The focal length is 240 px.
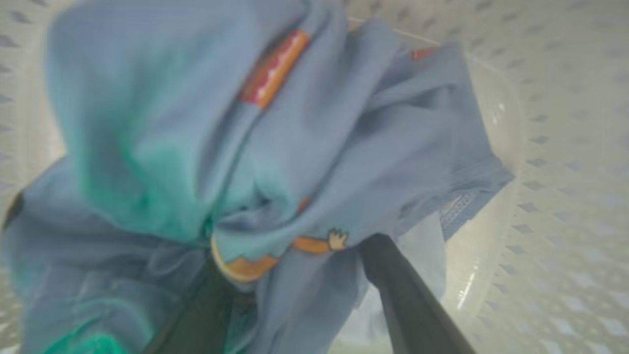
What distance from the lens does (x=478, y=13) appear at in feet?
0.510

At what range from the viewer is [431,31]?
171 millimetres

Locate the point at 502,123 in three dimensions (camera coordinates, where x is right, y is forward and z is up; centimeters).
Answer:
(15.5, 19.6, 4.1)

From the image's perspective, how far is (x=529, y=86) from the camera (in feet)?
0.631

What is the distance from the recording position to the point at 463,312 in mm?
215

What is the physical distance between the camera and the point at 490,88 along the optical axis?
18.9cm

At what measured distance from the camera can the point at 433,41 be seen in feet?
0.576

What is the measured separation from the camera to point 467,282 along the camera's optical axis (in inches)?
8.36

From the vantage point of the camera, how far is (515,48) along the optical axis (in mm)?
174

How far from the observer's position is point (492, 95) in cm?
19.0
